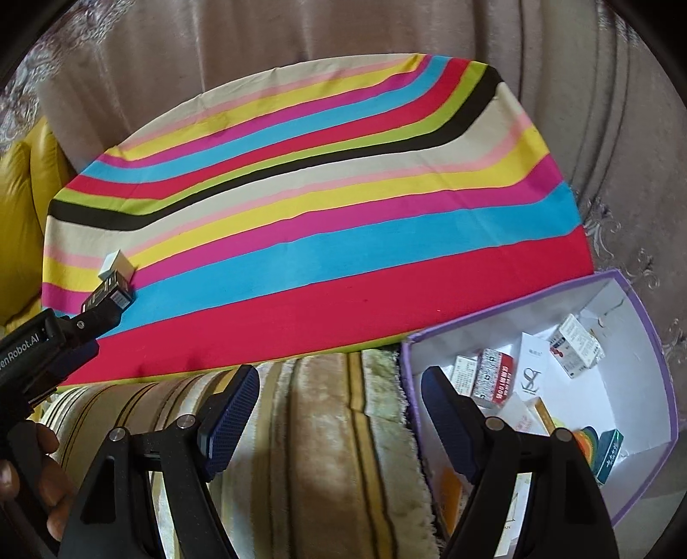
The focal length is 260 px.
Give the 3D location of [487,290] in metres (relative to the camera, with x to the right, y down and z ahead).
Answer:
(0.131, -0.007, 0.207)

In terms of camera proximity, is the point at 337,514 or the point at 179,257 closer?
the point at 337,514

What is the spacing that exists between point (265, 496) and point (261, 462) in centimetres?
1.8

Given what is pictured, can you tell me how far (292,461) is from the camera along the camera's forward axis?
0.355 ft

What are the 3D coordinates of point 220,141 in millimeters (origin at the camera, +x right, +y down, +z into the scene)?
(-265, -350, 475)

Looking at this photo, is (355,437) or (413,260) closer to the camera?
(355,437)

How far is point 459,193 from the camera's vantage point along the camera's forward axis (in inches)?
11.35

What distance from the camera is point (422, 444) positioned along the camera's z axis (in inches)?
5.69

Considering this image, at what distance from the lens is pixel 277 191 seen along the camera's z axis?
13.47 inches

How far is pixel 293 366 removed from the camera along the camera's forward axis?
0.172 meters

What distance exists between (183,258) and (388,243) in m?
0.250

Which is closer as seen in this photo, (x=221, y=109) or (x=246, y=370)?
(x=246, y=370)

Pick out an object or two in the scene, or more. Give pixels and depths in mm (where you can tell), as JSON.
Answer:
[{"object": "purple bin", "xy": [649, 344]}, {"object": "striped rug", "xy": [326, 452], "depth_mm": 114}]

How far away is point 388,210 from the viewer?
28.3cm

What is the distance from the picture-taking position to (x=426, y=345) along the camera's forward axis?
0.669ft

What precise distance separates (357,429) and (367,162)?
1.166ft

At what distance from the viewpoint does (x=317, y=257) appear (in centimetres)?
25.5

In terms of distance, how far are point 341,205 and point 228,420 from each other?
27.1cm
